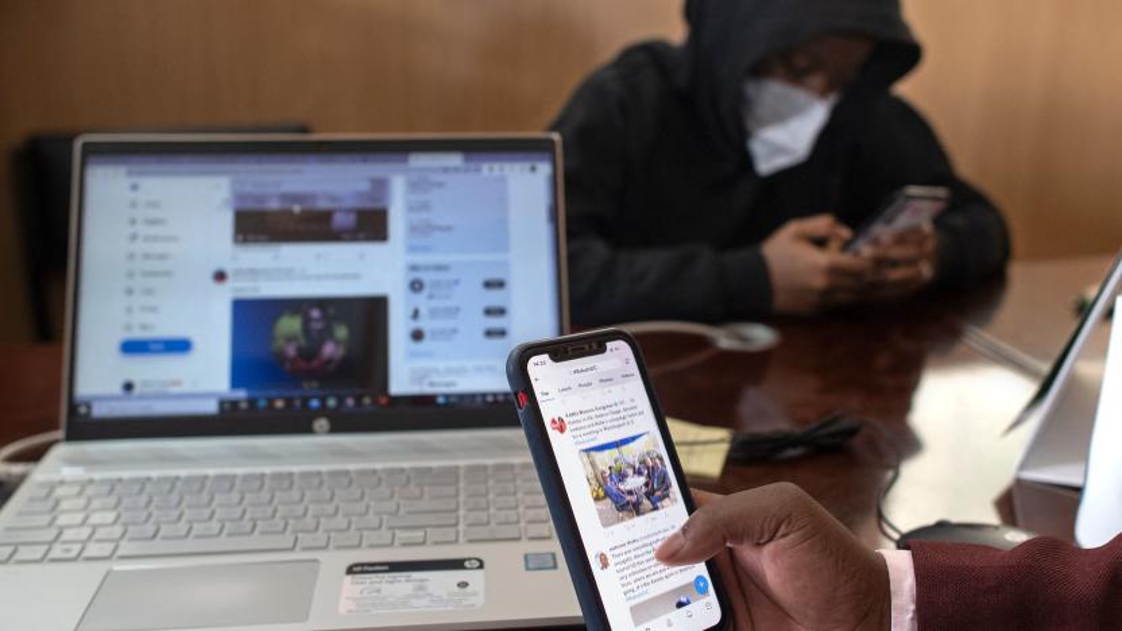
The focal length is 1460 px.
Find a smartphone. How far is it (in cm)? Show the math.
Location: (902, 213)
Edges: (846, 244), (950, 189)
Span in pixels = sqrt((950 - 846)**2 + (244 - 189)**2) = 118 px
Physical span ~ 12.0 cm
Depth = focal length * physical span / span in pixels = 1460 * 12.0 / 118 = 148.5 cm
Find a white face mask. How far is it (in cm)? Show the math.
Location: (782, 123)
Edges: (765, 177), (793, 85)
Span in pixels = sqrt((793 - 765)**2 + (177 - 85)**2) = 96 px
Physical span ~ 11.4 cm
Depth = focal length * physical span / span in pixels = 1460 * 11.4 / 96 = 173.4 cm
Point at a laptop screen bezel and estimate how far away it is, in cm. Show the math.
Location: (290, 417)
Edges: (68, 336), (561, 235)
Span in pixels = sqrt((561 - 68)**2 + (336 - 235)**2) = 503 px
Physical span ~ 40.3 cm
Depth = focal length * physical span / span in pixels = 1460 * 40.3 / 503 = 117.0 cm
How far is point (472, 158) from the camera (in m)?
1.190
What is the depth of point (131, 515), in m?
1.065
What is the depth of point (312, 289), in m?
1.170
